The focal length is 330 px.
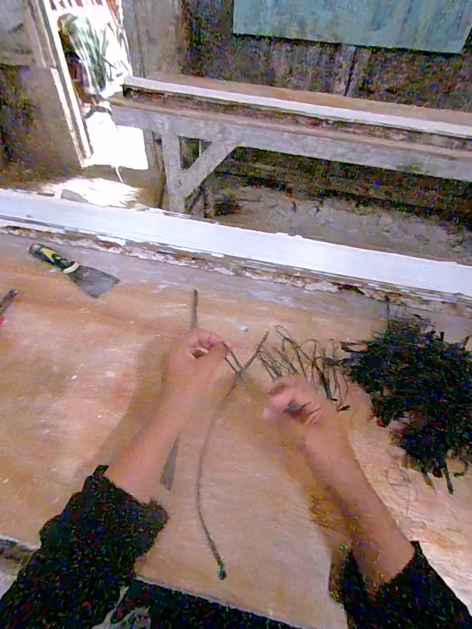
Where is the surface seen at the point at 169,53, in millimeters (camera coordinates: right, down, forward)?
(-376, -1472, 1884)

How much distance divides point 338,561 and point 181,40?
2.36m

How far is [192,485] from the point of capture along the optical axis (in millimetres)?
384

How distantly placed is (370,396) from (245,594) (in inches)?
10.87

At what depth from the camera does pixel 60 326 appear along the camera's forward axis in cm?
52.6

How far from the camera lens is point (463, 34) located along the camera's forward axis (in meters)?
1.62

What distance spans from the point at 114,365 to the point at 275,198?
1.97 meters

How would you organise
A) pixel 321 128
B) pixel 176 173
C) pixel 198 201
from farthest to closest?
pixel 198 201, pixel 176 173, pixel 321 128

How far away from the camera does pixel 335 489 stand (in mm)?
390

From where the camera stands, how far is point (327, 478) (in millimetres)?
399

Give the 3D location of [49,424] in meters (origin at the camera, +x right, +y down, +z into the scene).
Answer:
(-0.233, 0.138, 0.418)

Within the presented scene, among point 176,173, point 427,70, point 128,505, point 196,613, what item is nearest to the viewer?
point 128,505

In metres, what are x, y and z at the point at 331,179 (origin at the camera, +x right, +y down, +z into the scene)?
(0.591, -0.835, 2.064)

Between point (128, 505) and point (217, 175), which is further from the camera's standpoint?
point (217, 175)

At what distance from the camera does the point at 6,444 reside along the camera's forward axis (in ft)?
1.30

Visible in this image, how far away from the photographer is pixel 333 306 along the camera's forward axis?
591 mm

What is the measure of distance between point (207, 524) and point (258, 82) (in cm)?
232.0

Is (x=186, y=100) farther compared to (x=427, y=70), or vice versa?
(x=427, y=70)

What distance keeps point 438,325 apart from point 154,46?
218.3cm

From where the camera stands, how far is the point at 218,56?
193.8cm

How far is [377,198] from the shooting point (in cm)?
200.8

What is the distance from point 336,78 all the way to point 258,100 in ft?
1.48

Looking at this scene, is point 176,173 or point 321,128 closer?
point 321,128
